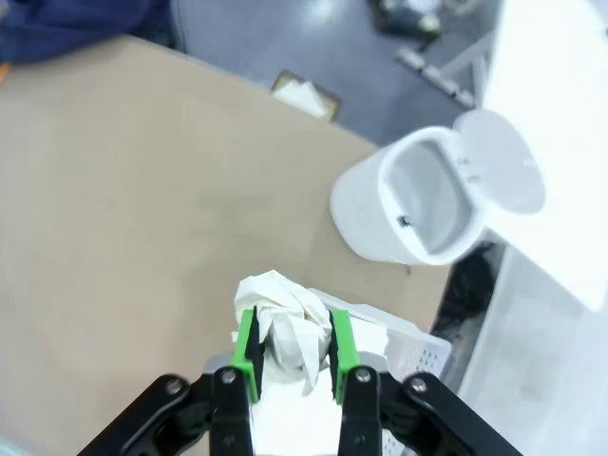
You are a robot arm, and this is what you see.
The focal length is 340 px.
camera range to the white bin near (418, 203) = 0.44 metres
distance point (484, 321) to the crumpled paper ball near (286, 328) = 1.68 metres
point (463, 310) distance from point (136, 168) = 1.48 metres
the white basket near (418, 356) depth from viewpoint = 0.44 metres
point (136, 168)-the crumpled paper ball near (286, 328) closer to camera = The crumpled paper ball near (286, 328)
